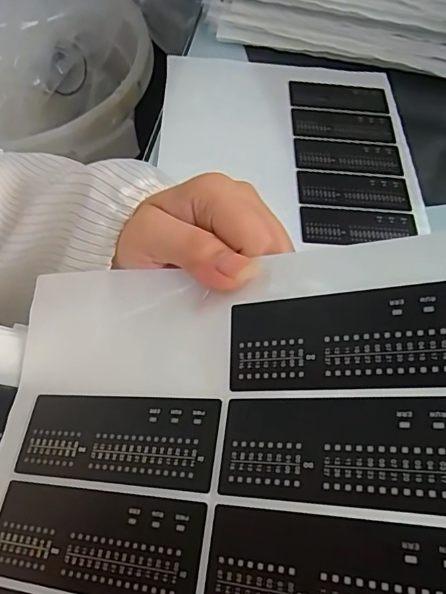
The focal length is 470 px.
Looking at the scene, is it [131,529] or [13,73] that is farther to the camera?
[13,73]

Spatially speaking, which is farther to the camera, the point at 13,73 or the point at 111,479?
the point at 13,73

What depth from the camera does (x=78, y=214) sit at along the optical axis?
0.240m

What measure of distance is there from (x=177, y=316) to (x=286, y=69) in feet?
1.170

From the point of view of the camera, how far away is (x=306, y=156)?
415 millimetres

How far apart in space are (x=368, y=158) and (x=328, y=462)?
333 millimetres

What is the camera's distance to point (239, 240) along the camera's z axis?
205mm

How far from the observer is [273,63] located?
475mm

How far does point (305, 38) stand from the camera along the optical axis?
473mm

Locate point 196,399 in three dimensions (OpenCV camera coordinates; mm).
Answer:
(-11, 42, 192)

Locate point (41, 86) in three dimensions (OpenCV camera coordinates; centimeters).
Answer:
(-29.1, -33.3, 75.3)

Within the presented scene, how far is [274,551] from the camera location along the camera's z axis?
152mm

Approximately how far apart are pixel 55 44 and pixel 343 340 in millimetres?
750

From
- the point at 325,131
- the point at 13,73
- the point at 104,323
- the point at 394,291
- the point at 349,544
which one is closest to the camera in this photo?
the point at 349,544

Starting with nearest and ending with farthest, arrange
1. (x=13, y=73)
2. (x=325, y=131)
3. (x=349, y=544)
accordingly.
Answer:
(x=349, y=544) < (x=325, y=131) < (x=13, y=73)

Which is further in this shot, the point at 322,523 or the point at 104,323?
the point at 104,323

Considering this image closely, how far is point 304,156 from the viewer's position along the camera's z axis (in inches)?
16.24

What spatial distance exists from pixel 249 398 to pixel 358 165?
0.291 meters

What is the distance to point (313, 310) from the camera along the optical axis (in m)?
0.182

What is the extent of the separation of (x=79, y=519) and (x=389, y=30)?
0.477 m

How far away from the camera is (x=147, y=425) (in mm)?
194

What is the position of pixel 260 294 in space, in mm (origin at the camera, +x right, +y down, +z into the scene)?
(15, 0, 193)
